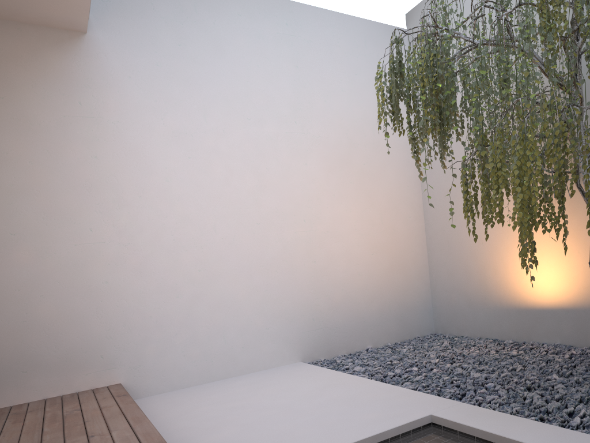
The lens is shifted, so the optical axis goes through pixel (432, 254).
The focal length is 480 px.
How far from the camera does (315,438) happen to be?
2228 millimetres

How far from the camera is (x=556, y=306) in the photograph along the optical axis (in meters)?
3.83

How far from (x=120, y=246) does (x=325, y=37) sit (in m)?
2.54

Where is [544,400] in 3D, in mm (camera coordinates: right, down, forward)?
(599, 750, 2498)

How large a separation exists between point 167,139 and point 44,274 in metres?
1.22

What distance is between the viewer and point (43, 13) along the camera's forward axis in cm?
310

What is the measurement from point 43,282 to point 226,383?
1.36 m

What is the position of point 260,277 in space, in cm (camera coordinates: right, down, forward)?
(-142, 19, 402)

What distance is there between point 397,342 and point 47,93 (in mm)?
3367

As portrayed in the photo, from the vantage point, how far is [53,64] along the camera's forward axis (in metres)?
3.26

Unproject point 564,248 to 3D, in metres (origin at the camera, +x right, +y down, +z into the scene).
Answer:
(0.58, -0.02, 2.12)

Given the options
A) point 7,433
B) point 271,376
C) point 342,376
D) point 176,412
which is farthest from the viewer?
point 271,376

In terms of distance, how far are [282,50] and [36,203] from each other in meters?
2.21

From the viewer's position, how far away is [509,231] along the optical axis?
4161mm

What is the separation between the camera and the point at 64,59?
10.8 ft

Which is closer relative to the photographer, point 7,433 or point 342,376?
point 7,433

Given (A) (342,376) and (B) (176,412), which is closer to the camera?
(B) (176,412)

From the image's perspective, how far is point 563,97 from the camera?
2029 mm

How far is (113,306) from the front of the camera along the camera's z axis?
338 centimetres

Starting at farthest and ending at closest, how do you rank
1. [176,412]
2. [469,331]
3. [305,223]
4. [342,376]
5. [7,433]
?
[469,331] > [305,223] > [342,376] > [176,412] > [7,433]

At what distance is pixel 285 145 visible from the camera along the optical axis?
422 centimetres

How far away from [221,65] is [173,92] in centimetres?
45
